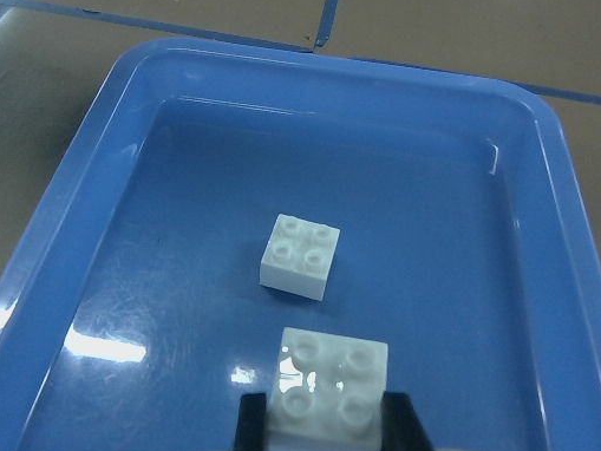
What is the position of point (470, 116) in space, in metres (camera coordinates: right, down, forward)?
(0.107, -0.069, 0.349)

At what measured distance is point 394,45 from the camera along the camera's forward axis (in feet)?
1.37

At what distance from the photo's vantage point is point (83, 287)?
265mm

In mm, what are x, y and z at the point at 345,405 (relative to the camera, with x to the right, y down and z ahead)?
(12, 49, 149)

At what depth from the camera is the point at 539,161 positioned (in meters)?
0.30

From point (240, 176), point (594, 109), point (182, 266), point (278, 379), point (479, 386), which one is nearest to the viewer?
point (278, 379)

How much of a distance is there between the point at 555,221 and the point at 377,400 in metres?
0.17

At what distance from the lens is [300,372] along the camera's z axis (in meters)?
0.16

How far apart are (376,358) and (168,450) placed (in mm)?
112

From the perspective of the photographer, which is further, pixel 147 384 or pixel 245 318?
pixel 245 318

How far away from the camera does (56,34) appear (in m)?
0.39

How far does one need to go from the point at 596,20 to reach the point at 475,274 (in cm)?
30.4

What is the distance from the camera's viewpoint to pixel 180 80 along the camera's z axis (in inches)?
13.76

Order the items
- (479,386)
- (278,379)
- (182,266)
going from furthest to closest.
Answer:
(182,266), (479,386), (278,379)

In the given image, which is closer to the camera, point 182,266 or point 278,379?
point 278,379

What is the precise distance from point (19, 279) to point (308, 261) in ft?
0.42

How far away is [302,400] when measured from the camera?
0.495ft

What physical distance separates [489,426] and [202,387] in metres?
0.13

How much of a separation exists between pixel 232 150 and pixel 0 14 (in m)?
0.22

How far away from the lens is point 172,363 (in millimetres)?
245

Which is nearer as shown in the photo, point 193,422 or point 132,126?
point 193,422

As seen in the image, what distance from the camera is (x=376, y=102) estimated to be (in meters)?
0.35

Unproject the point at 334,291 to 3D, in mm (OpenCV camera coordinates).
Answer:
(17, 33, 277)
